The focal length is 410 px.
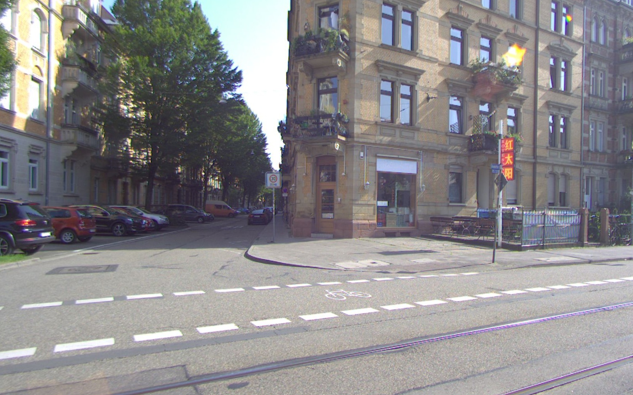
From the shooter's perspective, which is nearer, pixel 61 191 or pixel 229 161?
pixel 61 191

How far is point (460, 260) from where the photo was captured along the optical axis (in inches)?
466

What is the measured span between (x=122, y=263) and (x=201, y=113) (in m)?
20.3

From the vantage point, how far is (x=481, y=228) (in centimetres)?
2179

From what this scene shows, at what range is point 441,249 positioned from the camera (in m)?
14.2

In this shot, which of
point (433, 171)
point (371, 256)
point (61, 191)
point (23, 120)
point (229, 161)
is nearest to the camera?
point (371, 256)

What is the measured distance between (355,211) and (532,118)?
46.1ft

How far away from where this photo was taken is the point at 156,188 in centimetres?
4918

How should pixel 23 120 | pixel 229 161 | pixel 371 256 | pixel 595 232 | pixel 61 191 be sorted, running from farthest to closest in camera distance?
pixel 229 161 → pixel 61 191 → pixel 23 120 → pixel 595 232 → pixel 371 256

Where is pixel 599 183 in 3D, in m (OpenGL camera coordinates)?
(20.56, 1.01, -28.73)

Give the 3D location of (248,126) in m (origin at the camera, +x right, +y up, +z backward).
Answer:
(-10.26, 10.41, -63.90)

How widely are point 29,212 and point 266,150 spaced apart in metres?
57.4

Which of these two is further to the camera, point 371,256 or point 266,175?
point 266,175

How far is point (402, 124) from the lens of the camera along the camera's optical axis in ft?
66.1

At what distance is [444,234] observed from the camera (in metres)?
18.7

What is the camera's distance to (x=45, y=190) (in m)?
25.7

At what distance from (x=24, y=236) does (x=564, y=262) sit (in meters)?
16.1

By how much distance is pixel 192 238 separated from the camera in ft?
64.5

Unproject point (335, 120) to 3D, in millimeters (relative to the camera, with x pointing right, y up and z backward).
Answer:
(850, 3254, -18051)

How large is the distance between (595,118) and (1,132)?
119 ft

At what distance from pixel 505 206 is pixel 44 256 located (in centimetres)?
2107

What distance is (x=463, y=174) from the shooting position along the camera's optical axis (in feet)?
73.3
